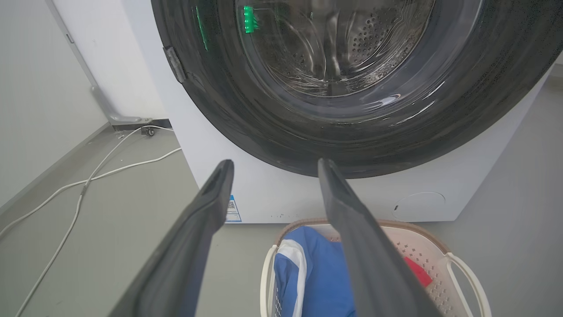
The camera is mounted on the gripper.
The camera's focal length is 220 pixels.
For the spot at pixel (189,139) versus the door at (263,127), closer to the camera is the door at (263,127).
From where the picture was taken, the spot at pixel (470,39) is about 0.260 m away.
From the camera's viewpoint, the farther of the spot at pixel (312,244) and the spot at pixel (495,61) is the spot at pixel (312,244).
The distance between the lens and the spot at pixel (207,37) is 0.278 m.
